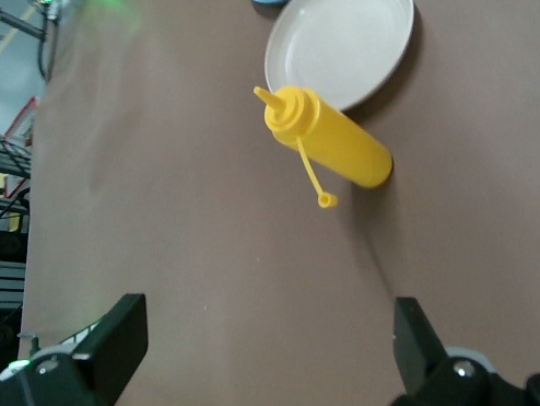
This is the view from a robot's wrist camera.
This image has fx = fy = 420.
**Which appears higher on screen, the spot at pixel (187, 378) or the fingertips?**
the fingertips

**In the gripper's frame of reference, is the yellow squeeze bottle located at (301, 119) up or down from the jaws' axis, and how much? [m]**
0.07 meters up

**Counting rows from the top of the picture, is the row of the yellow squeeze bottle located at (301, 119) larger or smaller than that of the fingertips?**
smaller

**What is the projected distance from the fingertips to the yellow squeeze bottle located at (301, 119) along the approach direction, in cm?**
15 centimeters

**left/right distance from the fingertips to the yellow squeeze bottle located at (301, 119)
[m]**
0.01 meters to the right

